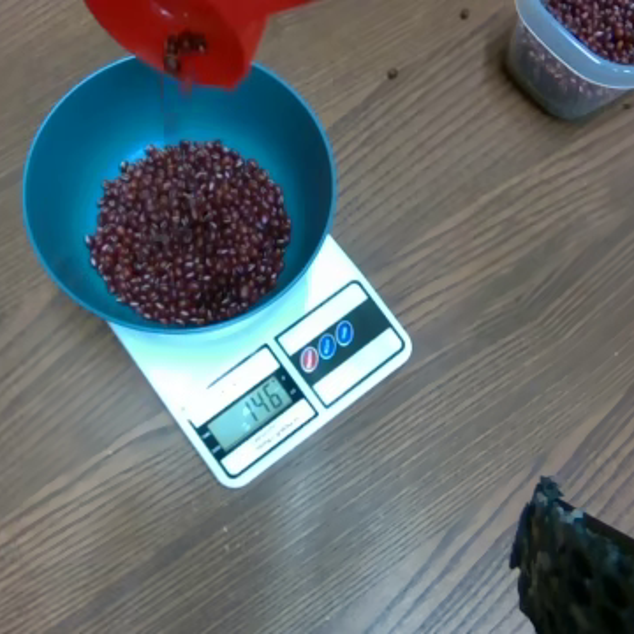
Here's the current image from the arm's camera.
Question: does the gripper's pointing line pass within 47 mm of the blue bowl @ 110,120
Answer: no

Question: Estimate the vertical offset, in the tool frame, from the end-effector axis to the container @ 571,80. Report lengths in millimeters.
Answer: 49 up

Question: how much further forward from fingertips to the white scale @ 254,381
Report lengths in millimeters. Just the number.
Answer: 234

Question: what's the side-to-side gap from the fingers to the white scale
Report lengths in millimeters.
Answer: 3 to the right

